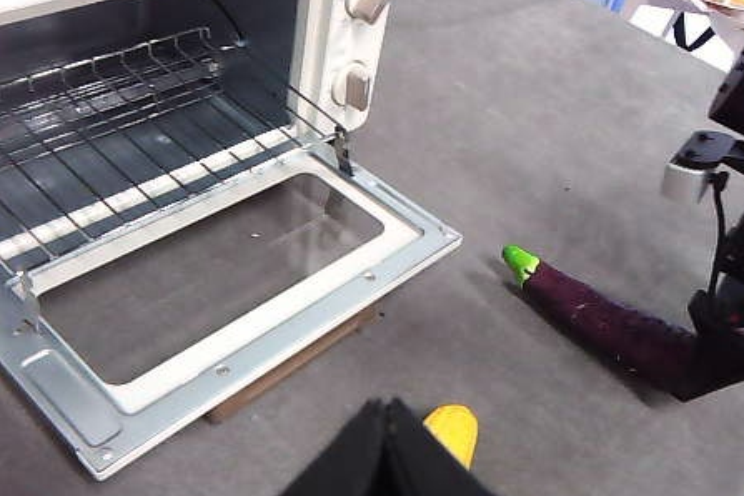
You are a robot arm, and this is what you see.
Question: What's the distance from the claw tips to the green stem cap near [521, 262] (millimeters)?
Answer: 448 mm

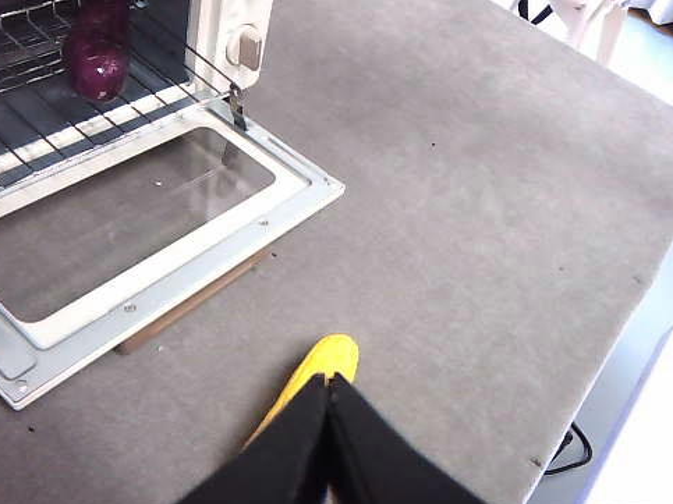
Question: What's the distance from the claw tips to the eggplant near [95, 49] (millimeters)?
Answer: 406 mm

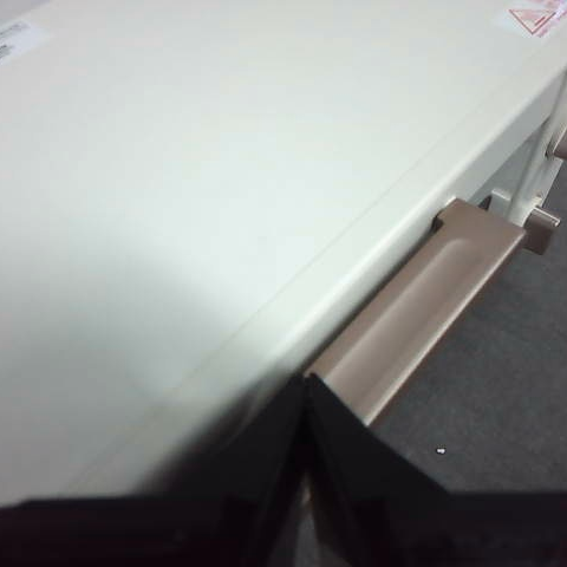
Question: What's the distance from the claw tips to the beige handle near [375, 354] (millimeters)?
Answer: 36 mm

